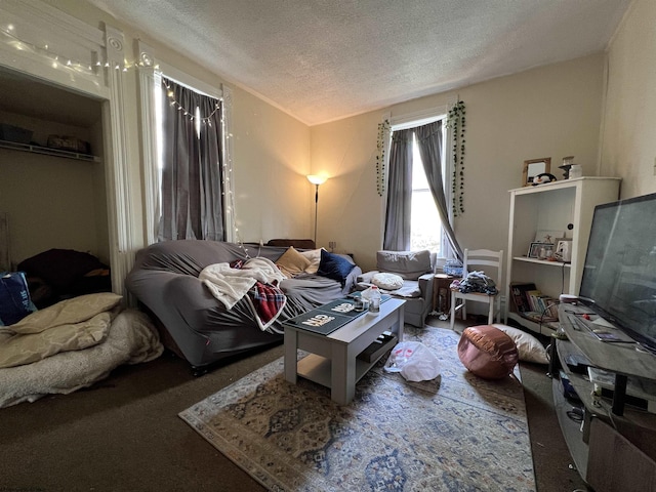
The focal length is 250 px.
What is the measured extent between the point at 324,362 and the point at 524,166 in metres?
2.99

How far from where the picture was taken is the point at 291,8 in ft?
6.72

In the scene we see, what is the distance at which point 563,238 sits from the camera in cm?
254

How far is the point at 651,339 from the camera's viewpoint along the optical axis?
107cm

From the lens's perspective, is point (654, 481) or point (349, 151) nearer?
point (654, 481)

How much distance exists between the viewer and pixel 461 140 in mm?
3277

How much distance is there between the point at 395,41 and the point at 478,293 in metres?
2.60

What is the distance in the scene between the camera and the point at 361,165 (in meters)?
4.04

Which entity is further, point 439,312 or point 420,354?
point 439,312

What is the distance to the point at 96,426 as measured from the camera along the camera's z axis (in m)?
1.39

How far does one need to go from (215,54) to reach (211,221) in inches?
69.7

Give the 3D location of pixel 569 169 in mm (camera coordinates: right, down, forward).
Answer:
(2260, -715, 2387)

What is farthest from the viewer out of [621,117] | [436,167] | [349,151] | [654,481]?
[349,151]

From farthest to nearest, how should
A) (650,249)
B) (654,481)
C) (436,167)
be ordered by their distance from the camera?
(436,167) > (650,249) > (654,481)

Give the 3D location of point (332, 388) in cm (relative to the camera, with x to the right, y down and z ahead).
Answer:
(3, 89, 159)

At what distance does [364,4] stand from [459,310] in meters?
3.19

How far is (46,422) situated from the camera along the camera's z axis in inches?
55.4

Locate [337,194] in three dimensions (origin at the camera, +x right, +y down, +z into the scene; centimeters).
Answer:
(16, -87, 430)

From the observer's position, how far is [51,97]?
235 centimetres

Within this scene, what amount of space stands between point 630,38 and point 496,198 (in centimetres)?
155

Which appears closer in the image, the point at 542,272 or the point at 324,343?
the point at 324,343

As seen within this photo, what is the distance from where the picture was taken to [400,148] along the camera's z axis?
3719mm

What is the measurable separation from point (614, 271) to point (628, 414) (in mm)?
828
